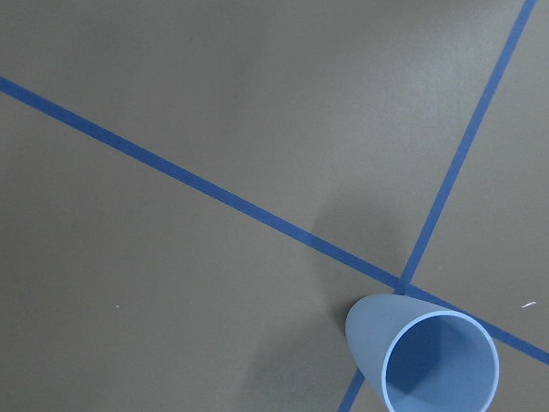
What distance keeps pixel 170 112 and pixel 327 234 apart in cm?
16.2

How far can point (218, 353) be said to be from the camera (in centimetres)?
34.9

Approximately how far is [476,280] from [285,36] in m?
0.271

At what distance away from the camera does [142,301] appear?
0.338 m

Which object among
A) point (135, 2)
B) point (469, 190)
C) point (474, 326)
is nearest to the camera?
point (474, 326)

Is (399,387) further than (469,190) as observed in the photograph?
No

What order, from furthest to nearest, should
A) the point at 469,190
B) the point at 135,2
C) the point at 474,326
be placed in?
1. the point at 469,190
2. the point at 135,2
3. the point at 474,326

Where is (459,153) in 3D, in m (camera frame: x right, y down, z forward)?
(0.164, -0.047, 0.383)

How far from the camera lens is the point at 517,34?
39.1 cm

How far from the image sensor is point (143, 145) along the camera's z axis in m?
0.337

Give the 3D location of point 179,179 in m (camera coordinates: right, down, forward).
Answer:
(-0.076, -0.021, 0.342)

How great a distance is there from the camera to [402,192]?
37.5 cm

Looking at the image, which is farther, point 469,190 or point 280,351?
point 469,190

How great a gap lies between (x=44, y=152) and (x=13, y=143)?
23 millimetres

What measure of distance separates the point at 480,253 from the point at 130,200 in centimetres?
30.6

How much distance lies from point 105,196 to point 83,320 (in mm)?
97

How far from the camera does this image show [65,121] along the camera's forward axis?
0.326 meters

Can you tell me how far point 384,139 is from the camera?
14.60 inches

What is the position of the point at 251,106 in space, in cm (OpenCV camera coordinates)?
(-1.9, -8.1, 35.1)

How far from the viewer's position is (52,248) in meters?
0.326

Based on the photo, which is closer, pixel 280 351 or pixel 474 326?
pixel 474 326

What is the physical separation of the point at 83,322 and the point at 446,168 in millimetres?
327

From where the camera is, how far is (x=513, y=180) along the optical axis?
0.393 m
